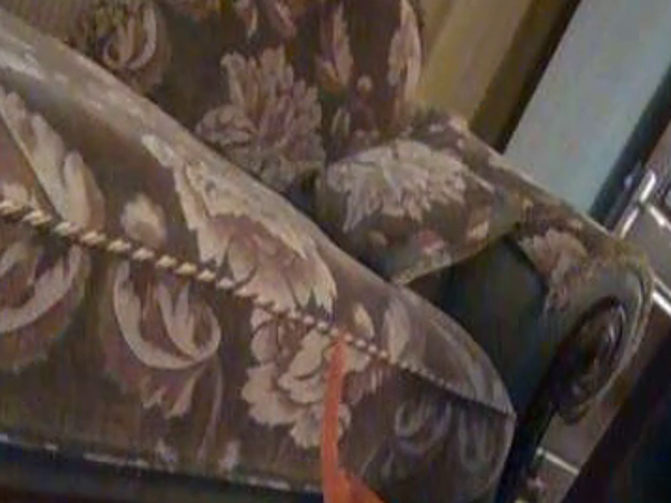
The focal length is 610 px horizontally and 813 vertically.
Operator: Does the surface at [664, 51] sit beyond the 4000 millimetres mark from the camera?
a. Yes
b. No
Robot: b
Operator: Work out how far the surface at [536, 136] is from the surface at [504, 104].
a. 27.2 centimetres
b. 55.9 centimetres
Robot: b
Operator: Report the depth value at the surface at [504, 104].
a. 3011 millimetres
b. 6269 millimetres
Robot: a
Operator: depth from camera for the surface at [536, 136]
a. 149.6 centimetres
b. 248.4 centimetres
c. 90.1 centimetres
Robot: b
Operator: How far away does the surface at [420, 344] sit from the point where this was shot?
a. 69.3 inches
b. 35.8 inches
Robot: b
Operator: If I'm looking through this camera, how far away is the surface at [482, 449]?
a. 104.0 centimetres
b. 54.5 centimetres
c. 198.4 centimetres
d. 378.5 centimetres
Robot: a
